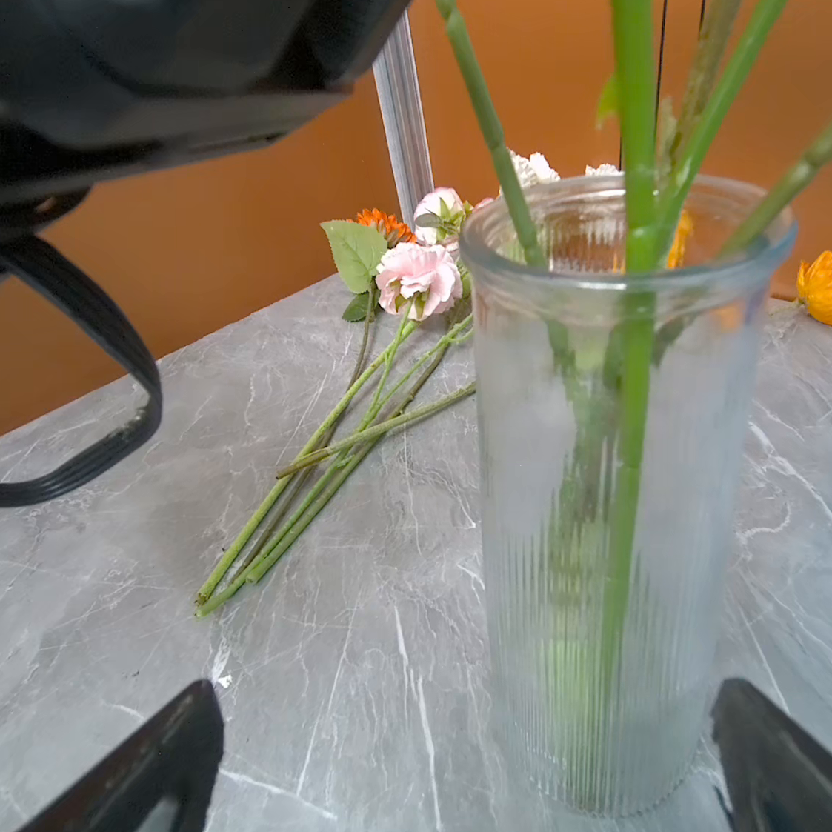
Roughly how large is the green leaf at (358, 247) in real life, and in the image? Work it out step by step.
Physical size ≈ 7.3 cm
Endpoints: (349, 221), (371, 284)
Size in pixels = √((371 - 349)² + (284 - 221)²) = 67 px
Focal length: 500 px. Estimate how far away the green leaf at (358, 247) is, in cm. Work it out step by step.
Distance from the camera = focal length × physical size / size in pixels = 500 × 7.3 / 67 = 54.5 cm
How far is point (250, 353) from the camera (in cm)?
53.0
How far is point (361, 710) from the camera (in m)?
0.237
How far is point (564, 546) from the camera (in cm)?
12.6
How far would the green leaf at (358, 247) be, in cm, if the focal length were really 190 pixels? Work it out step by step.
Distance from the camera = focal length × physical size / size in pixels = 190 × 7.3 / 67 = 20.7 cm
